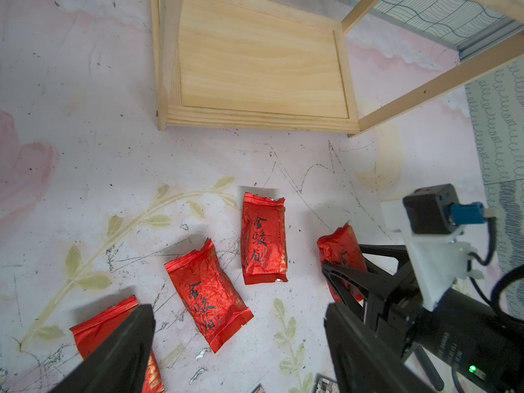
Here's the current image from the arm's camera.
Relative to where the hand is now, is the red tea bag at x=339, y=247 left or right? Answer: Right
How long is a straight line from the fingertips to the red packet at x=216, y=307, in centimeters? A rough figure will do. Answer: 15cm
Forward distance along the approach axis, fingertips to the red tea bag at x=339, y=247, in centimeters? A rough figure will do. Answer: 15cm
